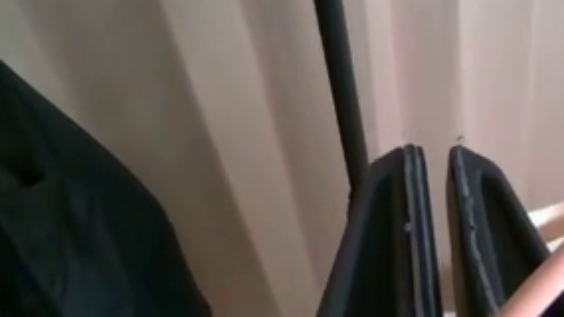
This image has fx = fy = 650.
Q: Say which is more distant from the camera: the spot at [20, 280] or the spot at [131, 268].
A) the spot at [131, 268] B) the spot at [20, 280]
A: A
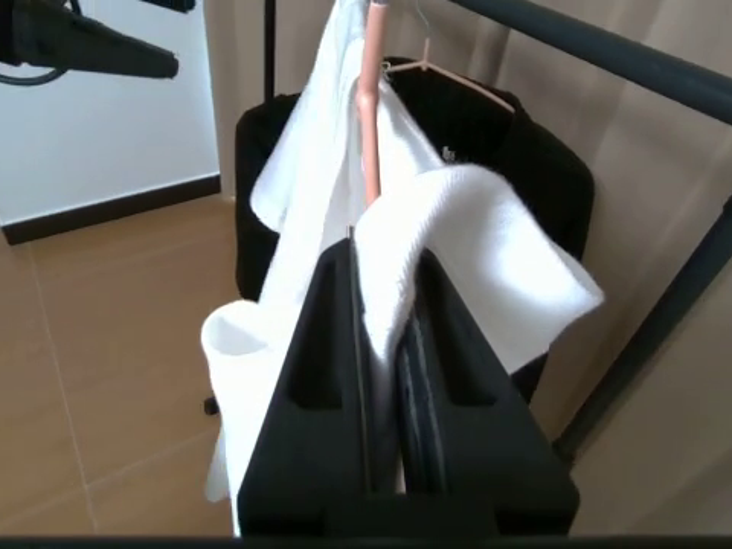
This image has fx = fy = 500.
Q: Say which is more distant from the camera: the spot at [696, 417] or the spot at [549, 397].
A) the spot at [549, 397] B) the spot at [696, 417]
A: A
